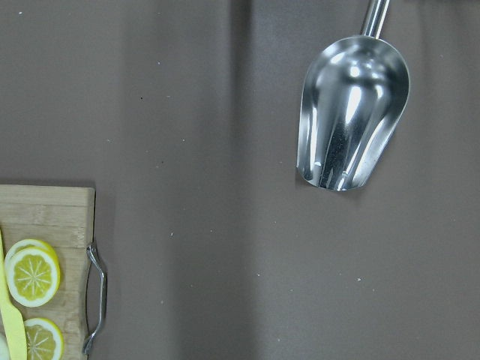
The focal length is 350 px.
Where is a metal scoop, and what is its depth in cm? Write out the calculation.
Pixel: (355, 86)
Edges: (303, 86), (406, 102)
Size in pixels = √((406 − 303)² + (102 − 86)²) = 104 px
Actual size ≈ 9.5 cm
Depth = focal length × actual size ÷ size in pixels = 350 × 9.5 ÷ 104 = 32.0 cm
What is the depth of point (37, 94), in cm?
39.9
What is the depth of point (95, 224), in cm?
38.4
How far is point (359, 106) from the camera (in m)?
0.33
